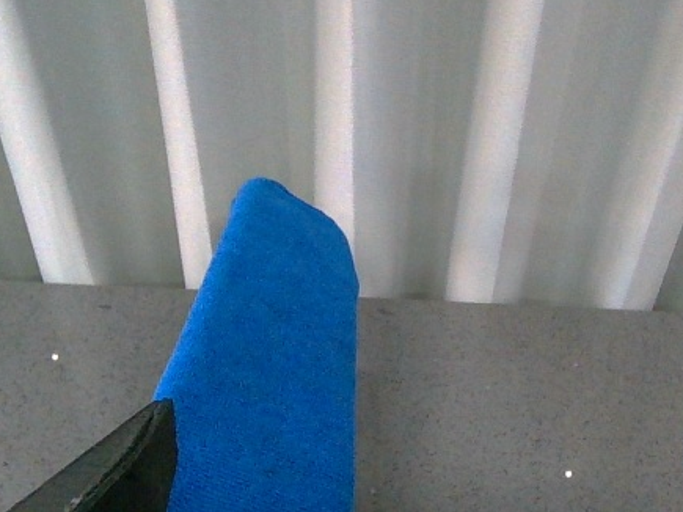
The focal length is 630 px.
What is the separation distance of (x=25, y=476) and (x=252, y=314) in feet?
0.777

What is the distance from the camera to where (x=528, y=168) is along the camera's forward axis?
60.3cm

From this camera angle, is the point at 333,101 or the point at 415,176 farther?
the point at 415,176

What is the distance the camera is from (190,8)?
0.533 metres

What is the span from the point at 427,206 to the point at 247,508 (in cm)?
45.0

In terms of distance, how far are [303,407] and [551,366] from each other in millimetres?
337

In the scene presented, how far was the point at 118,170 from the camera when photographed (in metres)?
0.665

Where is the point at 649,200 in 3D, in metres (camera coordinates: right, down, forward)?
(0.303, -0.055, 0.608)

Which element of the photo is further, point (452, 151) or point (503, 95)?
point (452, 151)

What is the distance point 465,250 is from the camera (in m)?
0.659

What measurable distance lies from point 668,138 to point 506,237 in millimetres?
174

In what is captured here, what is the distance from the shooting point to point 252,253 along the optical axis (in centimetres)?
41.1

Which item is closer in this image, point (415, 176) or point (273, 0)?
point (273, 0)

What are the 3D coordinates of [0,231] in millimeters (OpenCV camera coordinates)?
(-379, -26, 712)

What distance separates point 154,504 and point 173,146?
21.45 inches

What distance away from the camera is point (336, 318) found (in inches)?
15.45

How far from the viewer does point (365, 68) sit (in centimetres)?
55.3

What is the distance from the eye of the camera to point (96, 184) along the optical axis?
2.151 ft

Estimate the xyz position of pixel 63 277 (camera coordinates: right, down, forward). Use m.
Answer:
(-0.301, 0.024, 0.690)

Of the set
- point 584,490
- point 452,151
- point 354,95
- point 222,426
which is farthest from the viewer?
point 452,151

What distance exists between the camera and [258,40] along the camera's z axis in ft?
1.907

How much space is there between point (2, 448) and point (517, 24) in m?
0.533

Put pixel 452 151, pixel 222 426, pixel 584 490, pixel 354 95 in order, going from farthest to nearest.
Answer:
pixel 452 151
pixel 354 95
pixel 584 490
pixel 222 426
